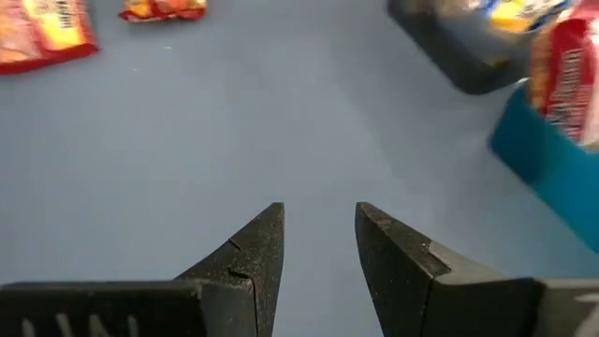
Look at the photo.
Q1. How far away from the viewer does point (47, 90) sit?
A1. around 13.5 in

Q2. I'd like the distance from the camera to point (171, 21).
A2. around 15.6 in

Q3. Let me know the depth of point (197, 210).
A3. around 10.4 in

